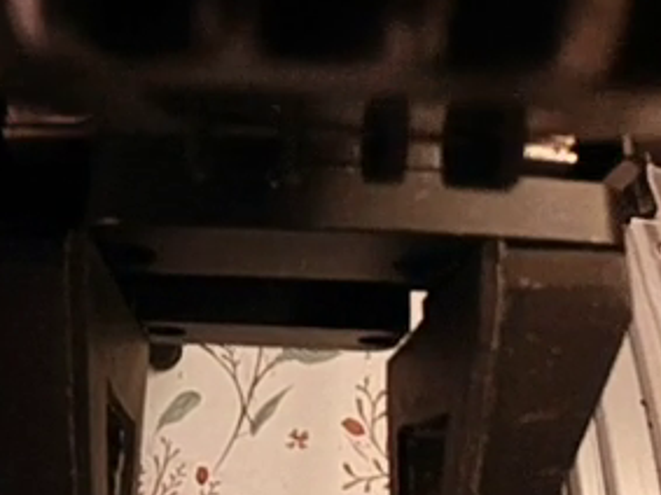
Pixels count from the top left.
* **farther from viewpoint point (437, 353) vs point (12, 349):** point (437, 353)
* **sensor-to-point (293, 220) distance:** 10 centimetres
* **point (174, 400) depth from viewpoint:** 35 centimetres
* **point (178, 199) observed depth:** 9 centimetres
* **point (293, 220) distance from point (437, 353):** 3 centimetres
